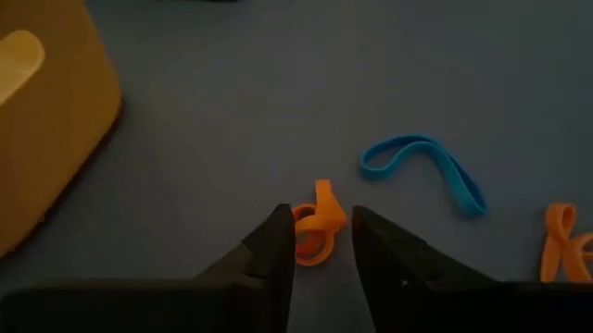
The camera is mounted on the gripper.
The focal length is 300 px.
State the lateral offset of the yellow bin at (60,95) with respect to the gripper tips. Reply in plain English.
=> From here, 10.6 centimeters left.
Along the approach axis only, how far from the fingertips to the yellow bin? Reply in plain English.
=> Close to 2.5 centimeters.
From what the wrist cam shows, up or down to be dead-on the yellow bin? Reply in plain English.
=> It's up.
